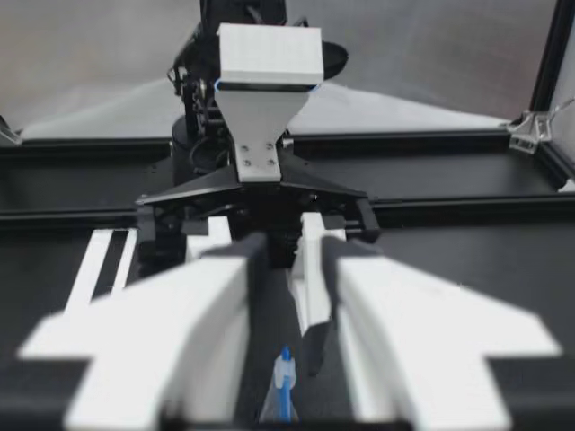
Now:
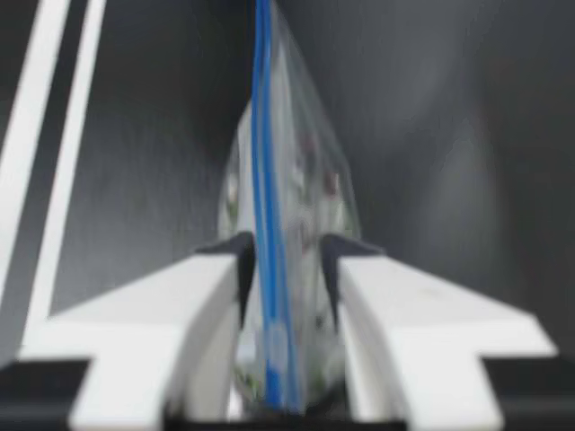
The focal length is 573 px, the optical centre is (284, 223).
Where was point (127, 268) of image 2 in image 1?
out of view
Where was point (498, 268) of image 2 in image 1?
out of view
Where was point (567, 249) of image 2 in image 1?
out of view
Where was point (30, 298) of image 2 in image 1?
out of view
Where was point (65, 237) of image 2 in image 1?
out of view
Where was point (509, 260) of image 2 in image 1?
out of view
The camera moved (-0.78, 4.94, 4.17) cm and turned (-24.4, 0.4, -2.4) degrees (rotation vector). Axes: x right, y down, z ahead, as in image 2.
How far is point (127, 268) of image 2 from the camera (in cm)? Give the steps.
Match in image 1: out of view, so can't triangulate
Depth ≈ 34.3 cm
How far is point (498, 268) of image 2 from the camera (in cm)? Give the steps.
Match in image 1: out of view, so can't triangulate
Depth ≈ 35.3 cm
